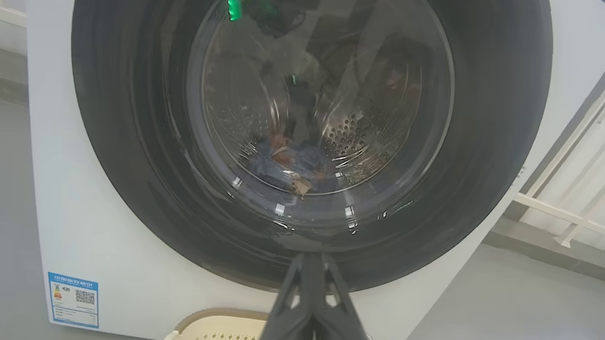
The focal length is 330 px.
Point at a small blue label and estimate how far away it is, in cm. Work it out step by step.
Location: (71, 290)
Edge pixels: (50, 296), (98, 304)
Size in pixels = √((98 - 50)² + (304 - 296)²) = 49 px
True size ≈ 6.8 cm
Depth = focal length · true size / size in pixels = 330 · 6.8 / 49 = 45.8 cm
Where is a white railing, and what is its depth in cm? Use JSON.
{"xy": [583, 220], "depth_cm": 151.4}
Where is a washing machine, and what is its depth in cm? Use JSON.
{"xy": [198, 134], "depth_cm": 37.7}
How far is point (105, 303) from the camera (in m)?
0.478
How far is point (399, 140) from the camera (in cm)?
43.5
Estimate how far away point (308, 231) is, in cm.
43.5
